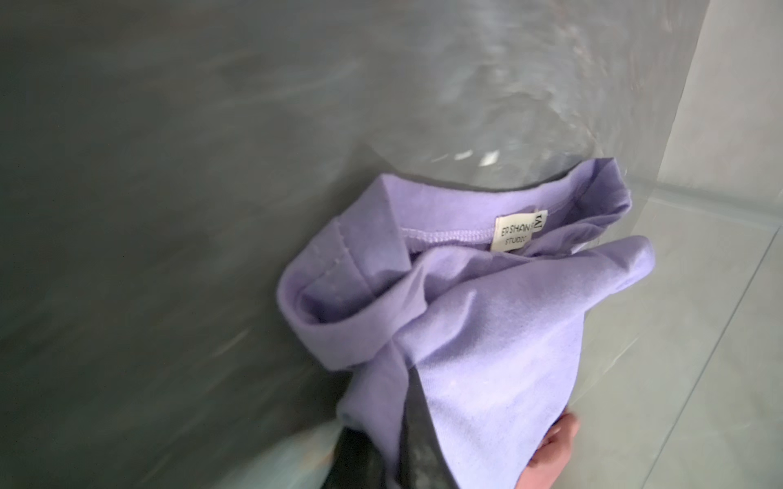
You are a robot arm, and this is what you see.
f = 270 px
Prompt: what's the forward distance to the label from the fingertips along the tool axis
(Unit: centimetres)
Response: 4.9 cm

Prompt: what sideways move puts the gripper in line with the label? (Unit: centimetres)
Response: 5.7 cm right

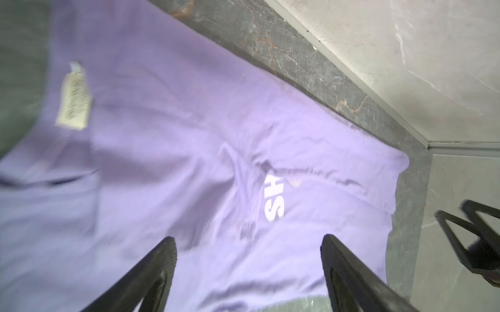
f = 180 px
Prompt: what's the forward distance to the lavender cloth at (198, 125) from the fingertips along the tool axis
(Unit: centimetres)
Response: 11.8 cm

Prompt: what sideways move puts the gripper in line with the lavender cloth? (Unit: centimetres)
Response: 5.3 cm left

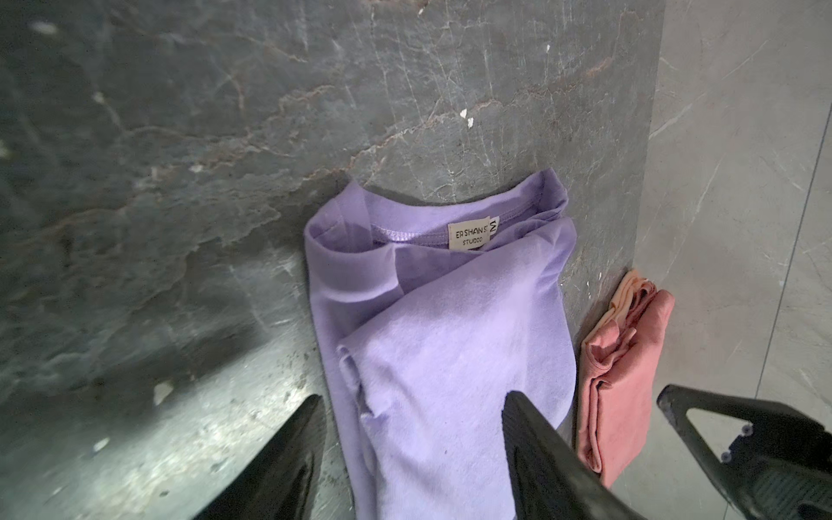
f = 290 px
Prompt: what's the forward distance to the lavender t-shirt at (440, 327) from the fingertips along the tool axis
(Unit: centimetres)
Response: 4.0 cm

Prompt: what sideways move puts the gripper in line with the label at (469, 235)? (Unit: centimetres)
Response: 3.4 cm right

